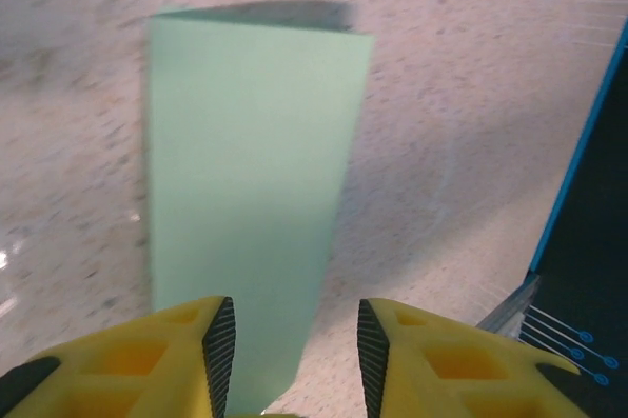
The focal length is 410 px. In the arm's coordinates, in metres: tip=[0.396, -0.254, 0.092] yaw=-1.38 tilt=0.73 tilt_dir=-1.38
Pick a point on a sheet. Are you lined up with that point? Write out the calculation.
Sheet: pixel (249, 186)
Going straight down, the gripper lands at: (147, 184)
Gap right in the image: about 0.042 m
Gap up in the image: about -0.017 m
Image right, in the arm's axes = (cos(yaw), sin(yaw)) = (cos(-1.38), sin(-1.38)) = (0.190, -0.982)
Image up, in the arm's axes = (-sin(yaw), cos(yaw)) = (0.982, 0.190)
Move = gap right * image right + gap up * image up = 0.042 * (0.190, -0.982) + (-0.017) * (0.982, 0.190) = (-0.009, -0.044) m
Goal = tip + move = (0.396, -0.254) + (-0.009, -0.044) = (0.387, -0.298) m
Distance to move = sqrt((-0.009)^2 + (-0.044)^2) = 0.045 m
Lined up (within 0.02 m)? 0.045 >= 0.02, so no
